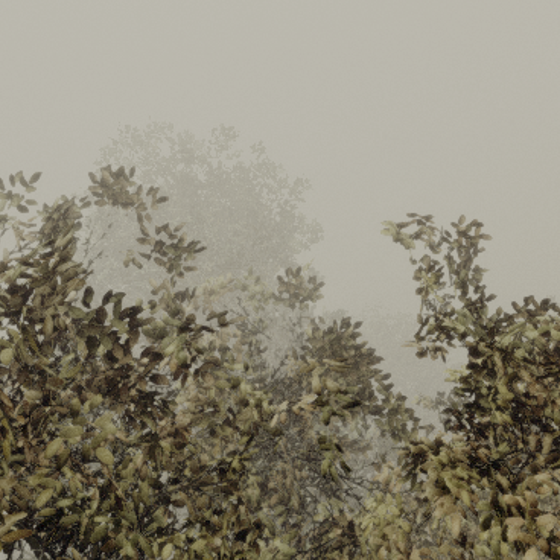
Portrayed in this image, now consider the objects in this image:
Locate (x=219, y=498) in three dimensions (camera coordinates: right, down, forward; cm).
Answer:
(-73, 265, 660)

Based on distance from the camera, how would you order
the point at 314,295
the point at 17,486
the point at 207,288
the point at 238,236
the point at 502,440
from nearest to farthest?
the point at 17,486, the point at 502,440, the point at 314,295, the point at 207,288, the point at 238,236

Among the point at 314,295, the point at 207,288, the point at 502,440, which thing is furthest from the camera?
the point at 207,288

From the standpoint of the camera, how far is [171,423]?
13.5 ft

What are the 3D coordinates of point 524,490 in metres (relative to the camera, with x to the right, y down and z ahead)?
(1.55, 1.30, 3.26)

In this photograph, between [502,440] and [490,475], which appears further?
[502,440]

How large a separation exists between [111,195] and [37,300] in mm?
2174

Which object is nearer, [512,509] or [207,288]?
[512,509]

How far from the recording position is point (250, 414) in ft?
13.5

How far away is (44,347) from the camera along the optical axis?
284 cm

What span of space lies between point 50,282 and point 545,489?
10.9ft

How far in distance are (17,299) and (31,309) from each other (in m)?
0.13

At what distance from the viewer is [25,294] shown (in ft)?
10.6

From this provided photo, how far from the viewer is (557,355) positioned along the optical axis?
13.4 ft

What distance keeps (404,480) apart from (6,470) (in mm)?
2642

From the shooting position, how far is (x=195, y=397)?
4.60 meters

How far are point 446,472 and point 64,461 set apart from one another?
7.62ft

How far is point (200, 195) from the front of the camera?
18.3 metres

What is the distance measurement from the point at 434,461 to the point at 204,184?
15568 mm

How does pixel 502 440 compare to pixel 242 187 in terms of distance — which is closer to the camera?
pixel 502 440
